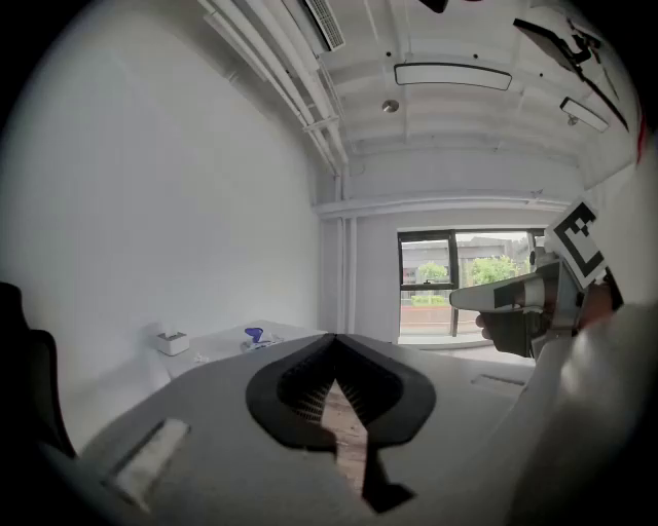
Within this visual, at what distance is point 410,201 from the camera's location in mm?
1676

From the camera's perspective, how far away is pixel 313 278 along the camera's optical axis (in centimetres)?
205.9

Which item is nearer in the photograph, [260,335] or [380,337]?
[260,335]

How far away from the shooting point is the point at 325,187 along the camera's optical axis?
7.689ft

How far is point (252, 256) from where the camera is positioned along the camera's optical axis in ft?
3.626

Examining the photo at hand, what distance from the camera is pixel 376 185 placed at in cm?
210.9

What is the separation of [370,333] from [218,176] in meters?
2.502

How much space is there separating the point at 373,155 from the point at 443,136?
1.261 metres

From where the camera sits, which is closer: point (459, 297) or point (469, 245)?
point (459, 297)

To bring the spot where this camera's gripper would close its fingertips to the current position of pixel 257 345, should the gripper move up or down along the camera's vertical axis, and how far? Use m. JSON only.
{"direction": "down", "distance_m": 0.357}

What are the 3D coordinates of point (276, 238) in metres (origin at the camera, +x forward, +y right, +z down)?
(1.374, -0.507, -0.200)

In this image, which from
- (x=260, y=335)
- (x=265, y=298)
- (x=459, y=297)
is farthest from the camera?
(x=265, y=298)

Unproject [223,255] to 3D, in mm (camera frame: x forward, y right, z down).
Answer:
(873, -685, -33)

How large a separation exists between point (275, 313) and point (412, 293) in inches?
78.40

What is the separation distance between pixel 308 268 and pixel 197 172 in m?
1.509

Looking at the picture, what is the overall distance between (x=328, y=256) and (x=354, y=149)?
1724 mm

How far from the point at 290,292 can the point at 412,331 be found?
6.561ft

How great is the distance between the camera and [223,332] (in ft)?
2.634

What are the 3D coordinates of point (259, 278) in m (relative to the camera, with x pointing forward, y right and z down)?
(1.170, -0.572, 0.148)

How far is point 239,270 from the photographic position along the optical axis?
38.85 inches

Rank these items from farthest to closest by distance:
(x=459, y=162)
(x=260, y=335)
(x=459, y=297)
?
(x=459, y=162) → (x=260, y=335) → (x=459, y=297)

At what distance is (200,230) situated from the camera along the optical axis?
0.727 m

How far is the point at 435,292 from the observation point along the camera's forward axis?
2.132 metres

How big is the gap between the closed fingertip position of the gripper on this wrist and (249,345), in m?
0.756

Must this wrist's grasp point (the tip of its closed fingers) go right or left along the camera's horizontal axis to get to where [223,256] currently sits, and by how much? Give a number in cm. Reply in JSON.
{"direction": "left", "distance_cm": 69.3}

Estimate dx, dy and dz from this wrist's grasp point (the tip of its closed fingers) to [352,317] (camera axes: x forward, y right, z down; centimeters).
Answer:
(197.9, 28.5, 75.5)

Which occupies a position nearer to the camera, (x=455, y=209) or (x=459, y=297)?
(x=459, y=297)
